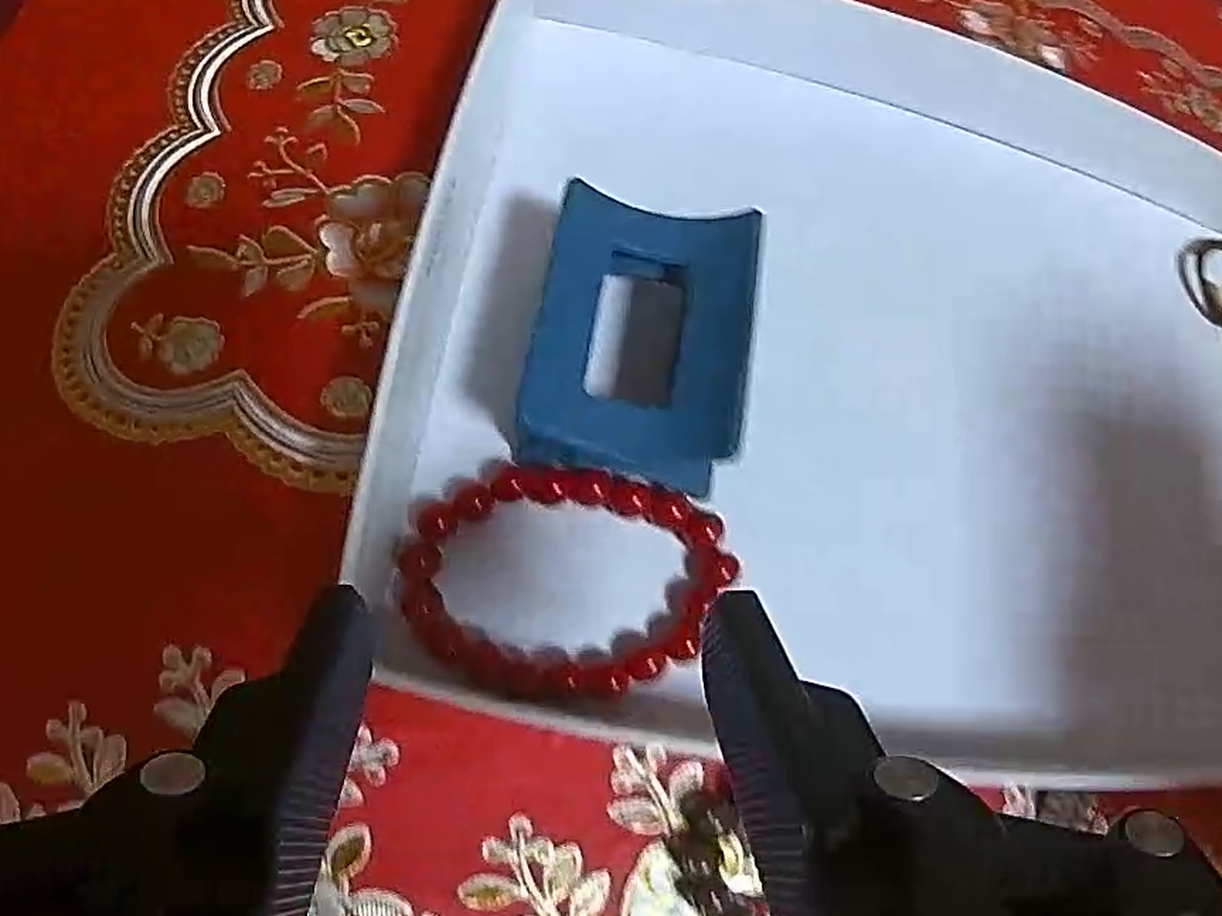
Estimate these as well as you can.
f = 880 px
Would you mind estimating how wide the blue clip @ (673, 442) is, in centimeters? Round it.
5
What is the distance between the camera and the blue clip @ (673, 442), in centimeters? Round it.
18
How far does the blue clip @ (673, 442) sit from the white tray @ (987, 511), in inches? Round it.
4
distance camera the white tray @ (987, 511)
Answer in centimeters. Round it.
21
